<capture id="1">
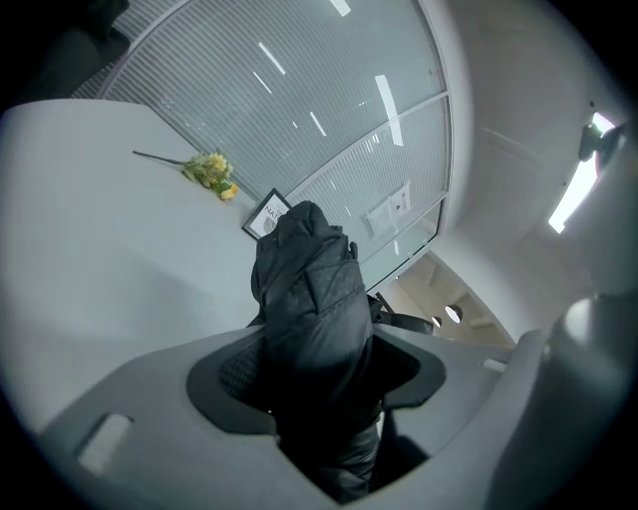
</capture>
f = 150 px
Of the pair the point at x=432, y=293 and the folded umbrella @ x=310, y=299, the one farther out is the point at x=432, y=293.
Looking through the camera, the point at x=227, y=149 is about 21 inches away.
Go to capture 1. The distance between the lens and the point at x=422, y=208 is 56 inches.
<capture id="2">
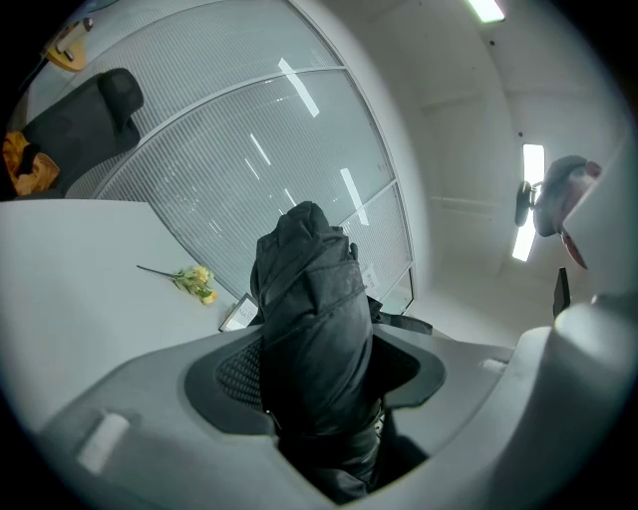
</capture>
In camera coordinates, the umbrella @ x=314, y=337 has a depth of 3 inches.
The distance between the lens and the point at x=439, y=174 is 59 inches.
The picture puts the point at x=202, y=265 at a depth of 28 inches.
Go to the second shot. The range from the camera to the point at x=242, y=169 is 28 inches.
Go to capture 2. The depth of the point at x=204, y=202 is 25 inches.
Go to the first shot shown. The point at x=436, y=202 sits 57 inches from the camera.
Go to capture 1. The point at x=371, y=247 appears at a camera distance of 59 inches.
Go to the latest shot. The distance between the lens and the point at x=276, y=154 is 30 inches.
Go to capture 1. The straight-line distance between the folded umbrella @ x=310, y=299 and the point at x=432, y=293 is 203 inches.
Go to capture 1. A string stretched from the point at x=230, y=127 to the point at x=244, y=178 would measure 10 inches.
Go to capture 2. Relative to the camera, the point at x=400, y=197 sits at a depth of 55 inches.
